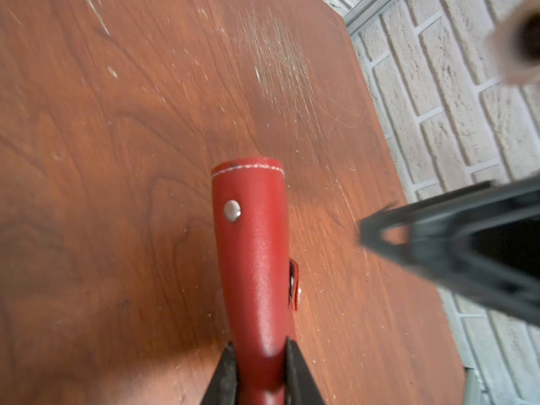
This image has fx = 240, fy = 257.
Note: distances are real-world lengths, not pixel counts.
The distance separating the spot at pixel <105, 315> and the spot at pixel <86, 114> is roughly ten centimetres.
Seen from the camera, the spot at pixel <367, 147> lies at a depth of forty-two centimetres.
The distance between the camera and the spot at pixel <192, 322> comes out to fourteen centimetres.
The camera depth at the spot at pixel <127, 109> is fifteen centimetres.
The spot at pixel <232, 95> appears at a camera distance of twenty-two centimetres.
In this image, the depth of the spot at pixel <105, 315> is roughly eleven centimetres.
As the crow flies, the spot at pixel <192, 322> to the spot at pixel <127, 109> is thirteen centimetres.
